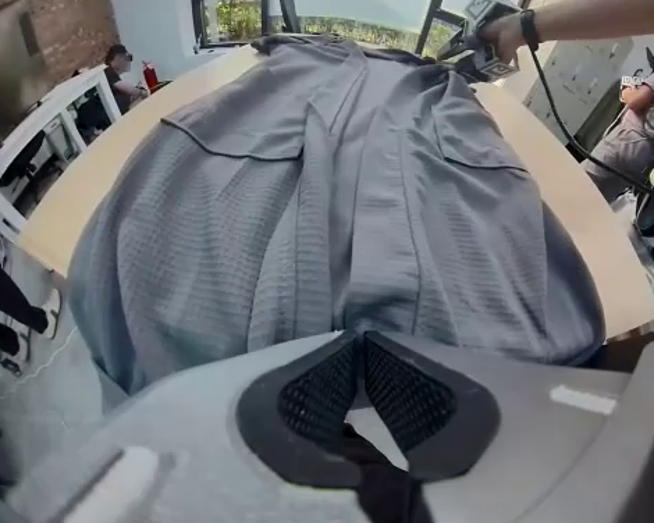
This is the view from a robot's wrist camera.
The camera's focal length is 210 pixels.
nearer the camera, the point at [295, 196] or the garment @ [355, 159]: the point at [295, 196]
distance the point at [408, 185] to the garment @ [355, 159]: 56 millimetres
the point at [341, 89] to the point at [260, 59] dist: 299 millimetres
the point at [408, 185] distance from viewpoint: 158 millimetres
the point at [260, 59] farther than the point at [341, 89] by: 103 millimetres
